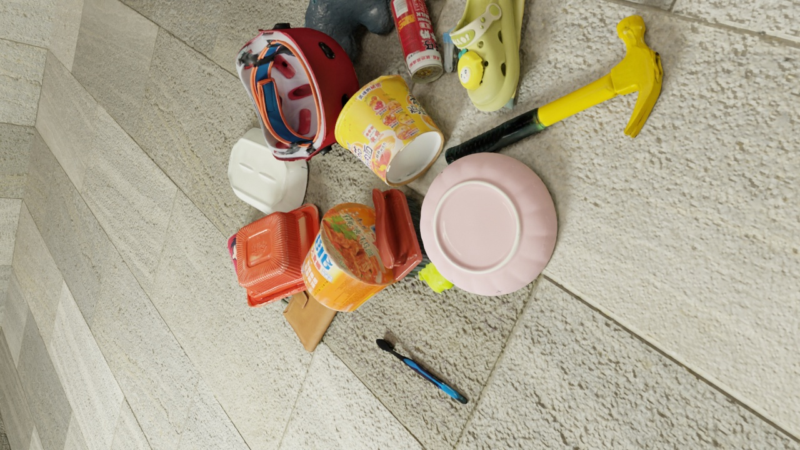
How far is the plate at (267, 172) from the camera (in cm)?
116.2
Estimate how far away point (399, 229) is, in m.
0.82
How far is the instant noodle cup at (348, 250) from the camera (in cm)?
89.2
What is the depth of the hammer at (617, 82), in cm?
72.6
